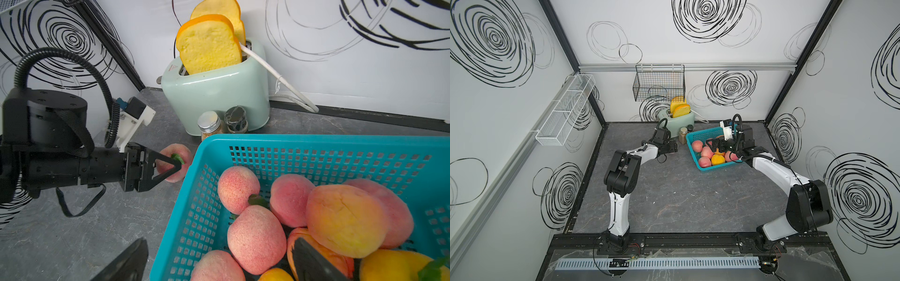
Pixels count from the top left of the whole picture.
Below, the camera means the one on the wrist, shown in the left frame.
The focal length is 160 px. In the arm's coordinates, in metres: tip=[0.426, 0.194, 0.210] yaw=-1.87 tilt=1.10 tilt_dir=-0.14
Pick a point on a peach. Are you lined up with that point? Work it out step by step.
Peach: at (188, 155)
Spot straight below the gripper: (251, 244)
Gap right in the image ≈ -0.123 m
Gap up in the image ≈ 0.154 m
Image right, in the arm's axes = (cos(yaw), sin(yaw)) = (cos(-1.87), sin(-1.87)) = (-0.295, -0.956)
Image up, in the arm's axes = (-sin(yaw), cos(yaw)) = (0.956, -0.295)
Move = gap right × image right + gap up × image up = -0.123 × (-0.295, -0.956) + 0.154 × (0.956, -0.295) = (0.184, 0.072) m
Target = tip + move = (0.426, 0.194) + (0.184, 0.072) = (0.610, 0.266) m
Distance to move = √(0.184² + 0.072²) = 0.198 m
Lined up (within 0.02 m)? 0.198 ≥ 0.02, so no
